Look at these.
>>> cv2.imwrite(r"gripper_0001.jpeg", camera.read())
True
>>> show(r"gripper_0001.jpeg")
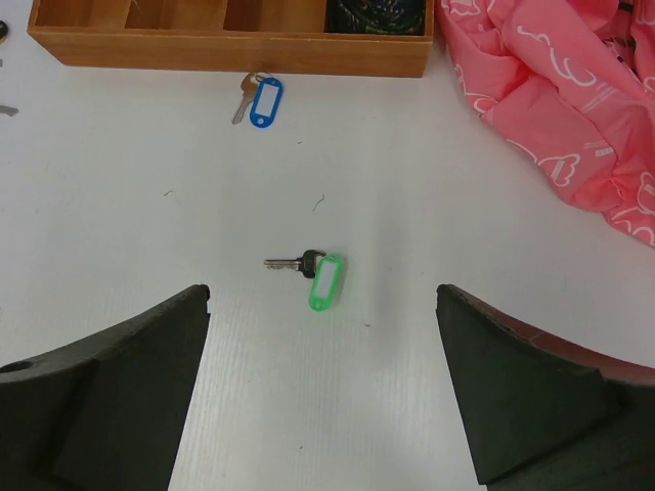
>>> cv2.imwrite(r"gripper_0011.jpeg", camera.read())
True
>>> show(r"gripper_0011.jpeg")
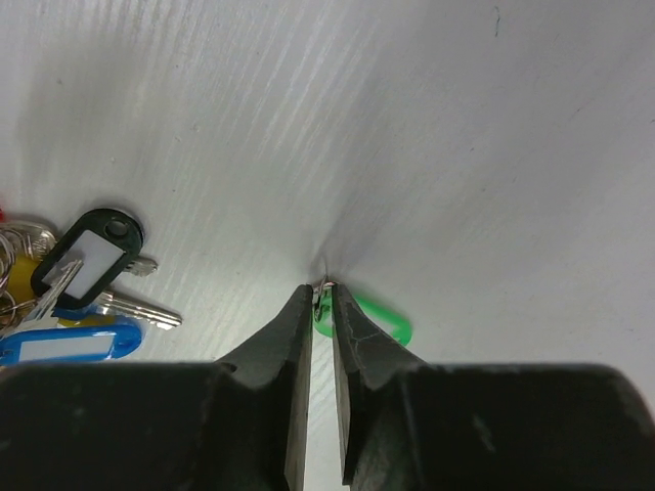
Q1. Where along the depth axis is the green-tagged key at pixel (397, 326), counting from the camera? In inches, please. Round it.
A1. 7

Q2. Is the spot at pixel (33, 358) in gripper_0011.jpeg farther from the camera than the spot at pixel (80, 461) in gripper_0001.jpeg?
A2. Yep

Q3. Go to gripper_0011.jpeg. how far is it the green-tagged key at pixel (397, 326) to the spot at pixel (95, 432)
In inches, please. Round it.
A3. 6

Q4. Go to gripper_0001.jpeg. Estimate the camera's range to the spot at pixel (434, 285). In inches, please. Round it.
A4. 13

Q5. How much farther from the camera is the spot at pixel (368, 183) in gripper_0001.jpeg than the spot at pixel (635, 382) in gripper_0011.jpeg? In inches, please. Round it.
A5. 6

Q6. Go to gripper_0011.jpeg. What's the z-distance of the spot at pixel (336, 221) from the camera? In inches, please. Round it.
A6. 6

